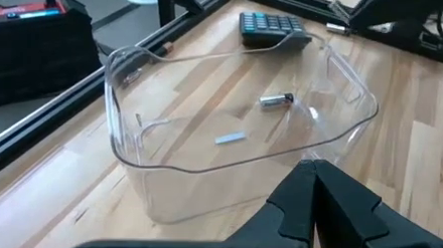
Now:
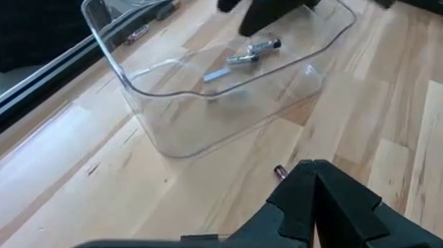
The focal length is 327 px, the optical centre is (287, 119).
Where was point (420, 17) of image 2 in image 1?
[403, 59]
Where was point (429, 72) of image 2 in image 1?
[413, 112]
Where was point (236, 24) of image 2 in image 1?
[227, 68]
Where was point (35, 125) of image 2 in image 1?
[24, 169]
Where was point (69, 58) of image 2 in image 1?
[63, 102]
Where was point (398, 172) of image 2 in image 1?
hidden
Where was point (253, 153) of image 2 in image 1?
[242, 195]
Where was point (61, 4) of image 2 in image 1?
[56, 42]
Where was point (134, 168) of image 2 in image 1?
[123, 213]
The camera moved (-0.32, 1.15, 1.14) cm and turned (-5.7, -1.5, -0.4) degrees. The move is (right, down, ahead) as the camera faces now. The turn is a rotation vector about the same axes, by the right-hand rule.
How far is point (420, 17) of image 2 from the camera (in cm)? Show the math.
Match in image 1: (403, 59)
Lens distortion: small
Corrected for the turn = (403, 59) rotated by (5.7, 1.5, 0.4) degrees = (416, 25)
Shift in y = 25 - 17 = 8 px, too small to triangulate
Depth by eye ~ 59.6 cm
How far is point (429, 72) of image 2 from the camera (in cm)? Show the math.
Match in image 1: (413, 112)
Lens distortion: small
Corrected for the turn = (413, 112) rotated by (5.7, 1.5, 0.4) degrees = (424, 80)
Shift in y = 80 - 72 = 8 px, too small to triangulate
Depth by eye ~ 49.3 cm
